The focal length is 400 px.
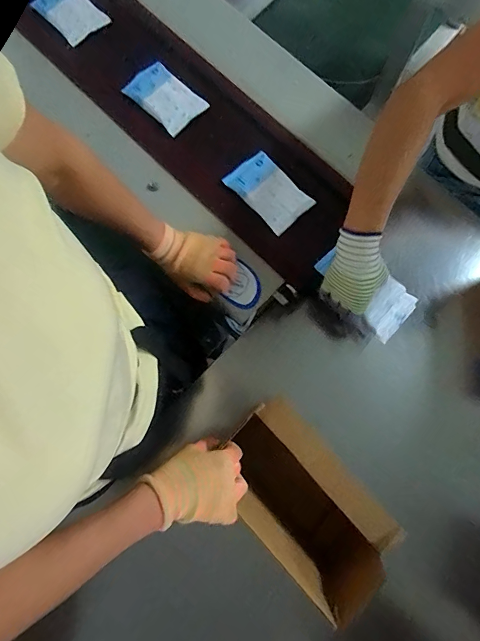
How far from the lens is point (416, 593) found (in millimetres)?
1263

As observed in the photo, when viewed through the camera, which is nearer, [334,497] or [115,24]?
[334,497]

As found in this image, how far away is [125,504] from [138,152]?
1.760 feet

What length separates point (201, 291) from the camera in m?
0.638

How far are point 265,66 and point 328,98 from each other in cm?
14.1

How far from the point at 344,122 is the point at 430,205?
27.2 cm

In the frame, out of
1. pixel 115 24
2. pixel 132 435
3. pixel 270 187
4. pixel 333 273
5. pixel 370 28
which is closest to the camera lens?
pixel 132 435

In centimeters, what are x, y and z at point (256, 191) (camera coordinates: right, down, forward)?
(2.7, -21.0, 65.4)

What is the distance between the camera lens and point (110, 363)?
0.935 feet

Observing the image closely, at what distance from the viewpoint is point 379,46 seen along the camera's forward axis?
1155 mm

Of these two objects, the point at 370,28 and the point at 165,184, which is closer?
the point at 165,184

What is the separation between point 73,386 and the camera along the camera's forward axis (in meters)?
0.252

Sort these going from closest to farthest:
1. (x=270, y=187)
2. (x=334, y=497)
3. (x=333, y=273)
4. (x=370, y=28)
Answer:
(x=334, y=497) → (x=333, y=273) → (x=270, y=187) → (x=370, y=28)

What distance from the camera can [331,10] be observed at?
3.817 ft

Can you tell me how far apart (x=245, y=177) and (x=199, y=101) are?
0.163m

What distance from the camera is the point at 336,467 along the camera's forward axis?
533 mm

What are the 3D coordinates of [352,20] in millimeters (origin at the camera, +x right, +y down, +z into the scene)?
(328, -873, 1153)

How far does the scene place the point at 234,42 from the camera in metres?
0.751

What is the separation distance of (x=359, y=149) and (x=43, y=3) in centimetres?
60.5

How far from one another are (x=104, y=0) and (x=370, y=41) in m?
0.800

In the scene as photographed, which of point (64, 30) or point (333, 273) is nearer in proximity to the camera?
point (333, 273)

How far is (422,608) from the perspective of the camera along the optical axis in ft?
4.099

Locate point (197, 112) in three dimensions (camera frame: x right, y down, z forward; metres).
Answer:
(-0.073, -0.357, 0.689)
